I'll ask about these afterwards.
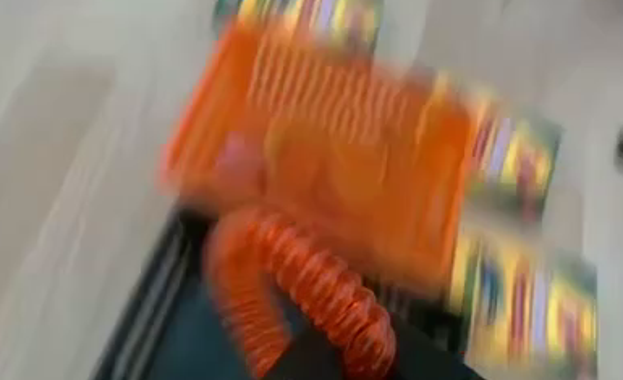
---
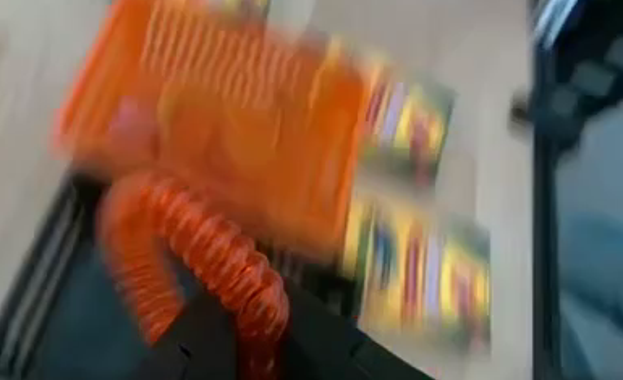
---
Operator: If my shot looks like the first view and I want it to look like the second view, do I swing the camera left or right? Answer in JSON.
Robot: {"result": "right"}
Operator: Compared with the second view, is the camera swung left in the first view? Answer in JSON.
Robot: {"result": "yes"}
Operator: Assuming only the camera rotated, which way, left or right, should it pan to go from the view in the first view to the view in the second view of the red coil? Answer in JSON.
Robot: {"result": "right"}
